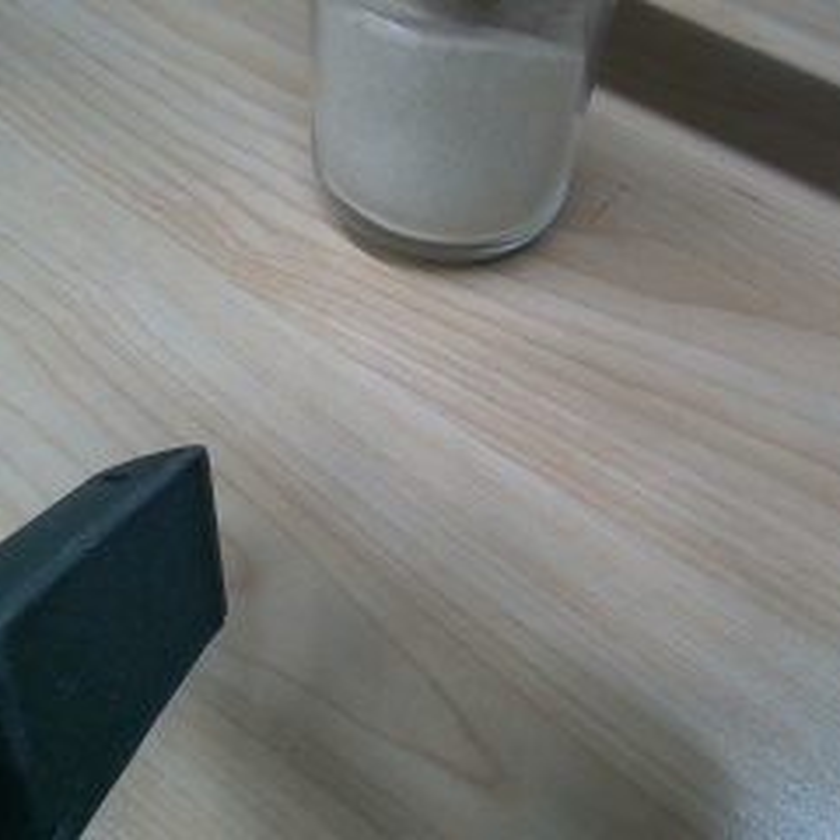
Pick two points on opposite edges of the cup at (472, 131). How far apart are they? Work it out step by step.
Actual size ≈ 6.3 cm
Edges: (313, 131), (575, 131)
Size in pixels = 575 - 313 = 262 px
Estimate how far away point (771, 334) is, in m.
0.203
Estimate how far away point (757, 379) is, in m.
0.191
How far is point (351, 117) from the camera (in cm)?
17.1
